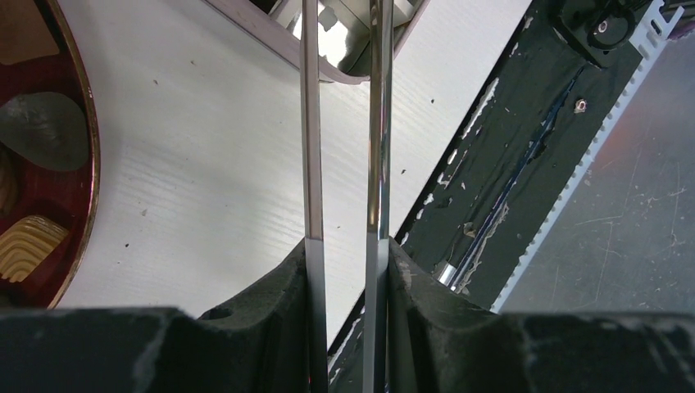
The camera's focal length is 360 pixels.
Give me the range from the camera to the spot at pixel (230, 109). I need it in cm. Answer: 19.3 cm
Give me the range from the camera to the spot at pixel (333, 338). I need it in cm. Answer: 26.3 cm
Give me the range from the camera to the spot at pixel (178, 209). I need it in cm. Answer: 19.8 cm
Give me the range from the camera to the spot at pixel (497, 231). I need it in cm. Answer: 28.2 cm
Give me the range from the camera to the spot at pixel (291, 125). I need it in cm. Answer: 20.6 cm
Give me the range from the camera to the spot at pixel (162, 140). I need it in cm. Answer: 18.6 cm
